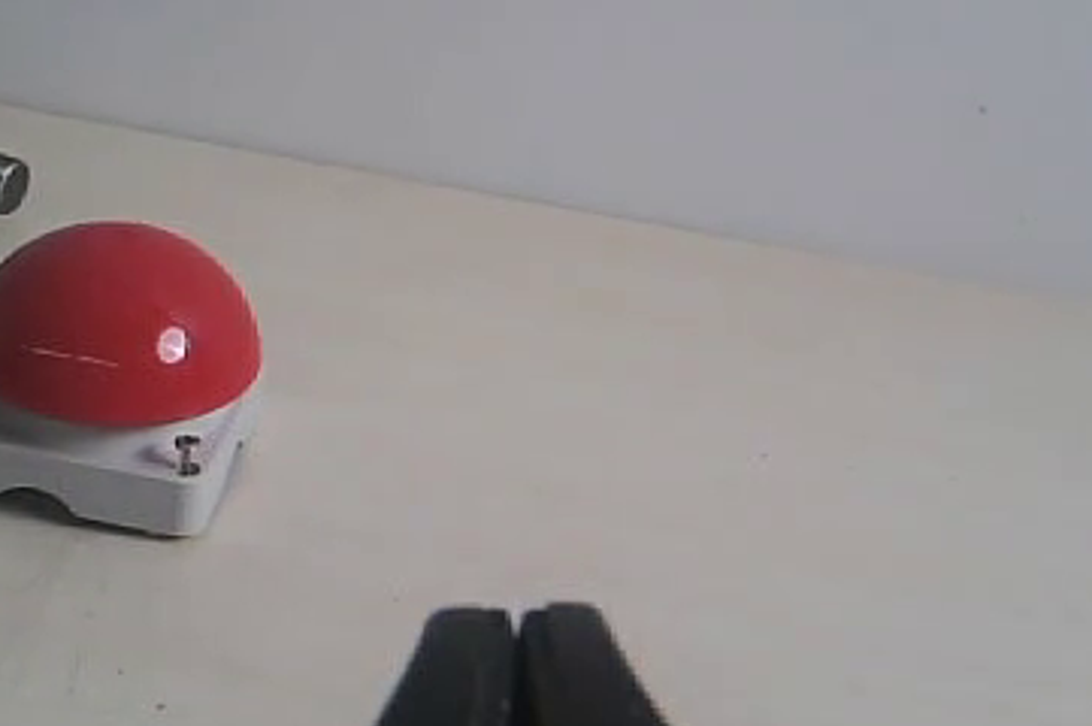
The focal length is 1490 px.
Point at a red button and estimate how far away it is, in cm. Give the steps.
Pixel: (104, 322)
Edge pixels: (108, 222), (108, 425)
Apparent span = 425 - 222 = 203 px
Real span ~ 6.2 cm
Distance from the camera = focal length * real span / apparent span = 1490 * 6.2 / 203 = 45.5 cm
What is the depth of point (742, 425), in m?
0.554
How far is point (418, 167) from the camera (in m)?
0.721
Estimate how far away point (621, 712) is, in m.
0.097
